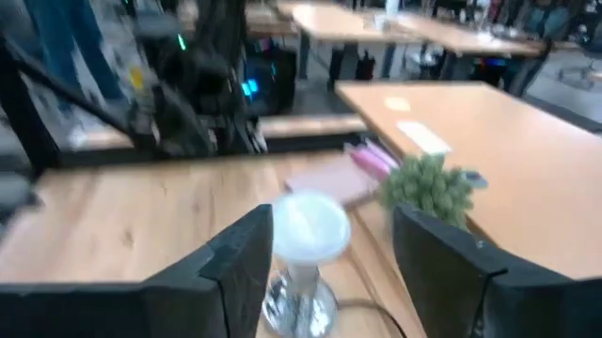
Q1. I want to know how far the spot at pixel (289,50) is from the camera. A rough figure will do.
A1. approx. 7 ft

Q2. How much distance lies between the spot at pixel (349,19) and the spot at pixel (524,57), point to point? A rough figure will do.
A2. approx. 5 ft

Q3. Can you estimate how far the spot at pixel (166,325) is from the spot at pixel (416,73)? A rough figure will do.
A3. approx. 12 ft

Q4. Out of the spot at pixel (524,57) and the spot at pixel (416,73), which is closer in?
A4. the spot at pixel (524,57)

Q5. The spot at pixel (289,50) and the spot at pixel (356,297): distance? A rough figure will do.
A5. approx. 7 ft

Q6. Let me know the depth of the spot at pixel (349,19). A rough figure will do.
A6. approx. 7 ft

